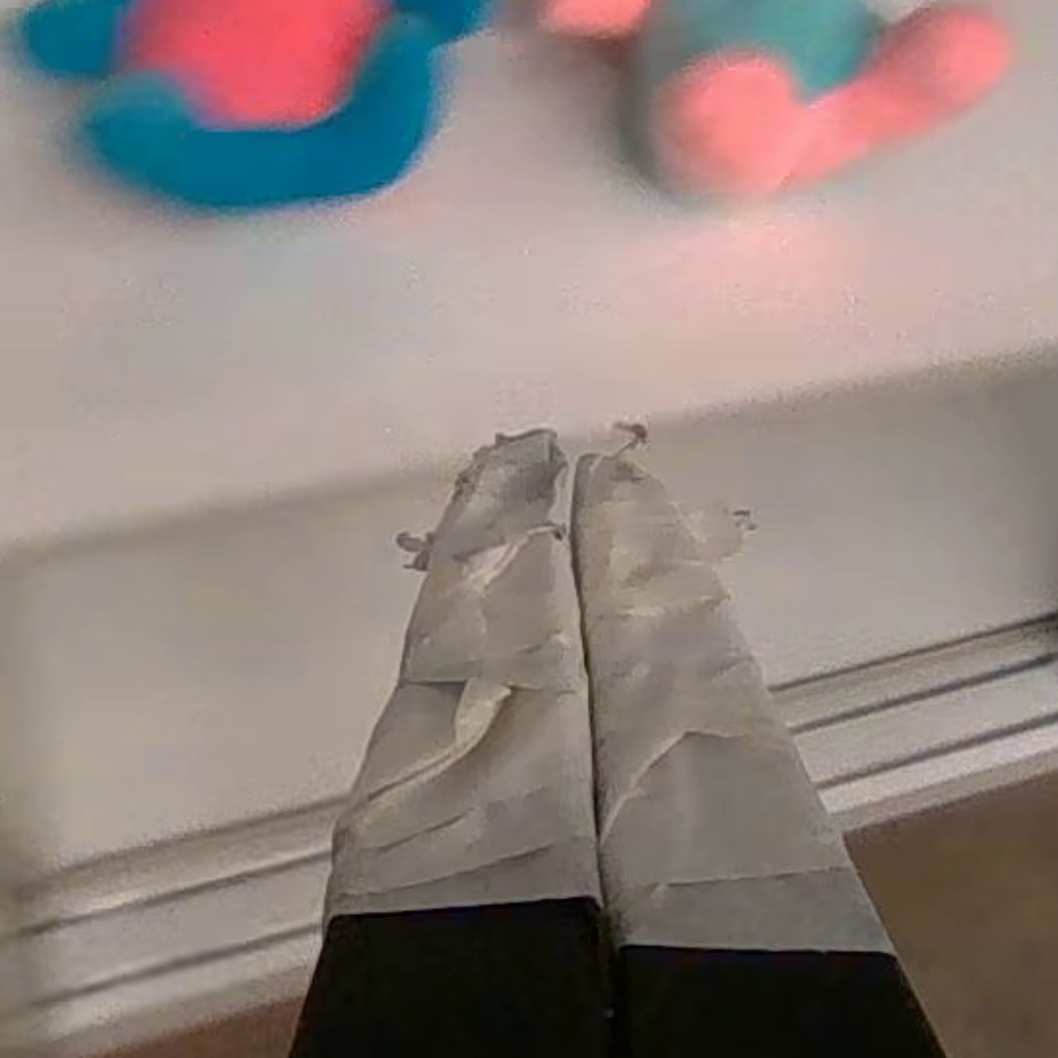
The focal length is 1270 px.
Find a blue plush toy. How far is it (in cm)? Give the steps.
Location: (272, 18)
Opposite edges: (18, 15), (480, 15)
Size in pixels = 480 - 18 = 462 px
Real size ≈ 17.1 cm
Distance = focal length * real size / size in pixels = 1270 * 17.1 / 462 = 47.0 cm
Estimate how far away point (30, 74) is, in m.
0.46
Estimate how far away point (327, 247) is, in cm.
43.8
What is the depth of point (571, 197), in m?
0.46
